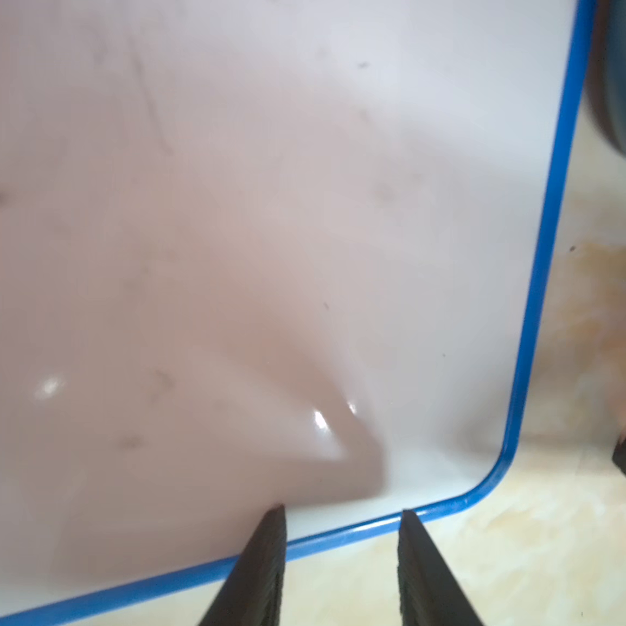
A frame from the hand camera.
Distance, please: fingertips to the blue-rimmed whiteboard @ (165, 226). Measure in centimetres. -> About 8.0 centimetres.
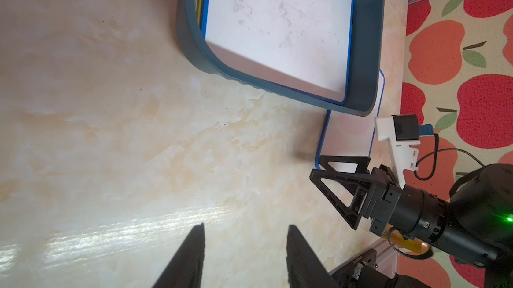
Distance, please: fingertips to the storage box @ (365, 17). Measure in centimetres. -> About 42.4 centimetres.
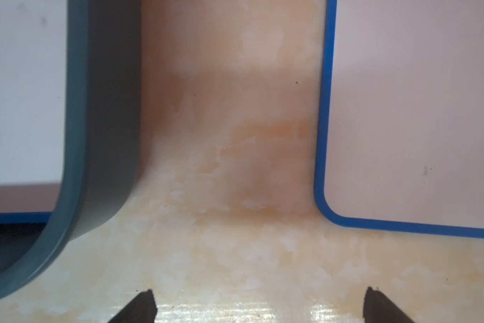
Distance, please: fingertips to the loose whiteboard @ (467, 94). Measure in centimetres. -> About 17.4 centimetres.
